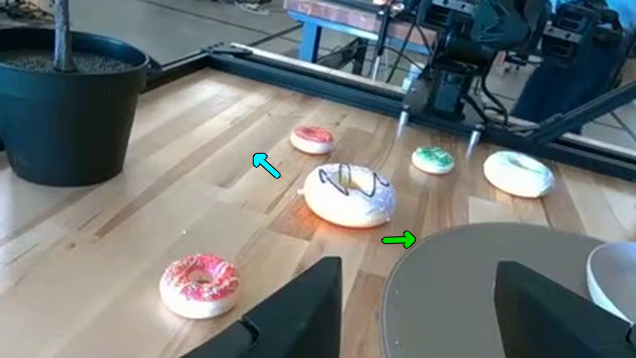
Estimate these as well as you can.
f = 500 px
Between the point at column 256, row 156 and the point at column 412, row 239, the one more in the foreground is the point at column 412, row 239.
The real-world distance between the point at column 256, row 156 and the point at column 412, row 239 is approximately 7.7 inches.
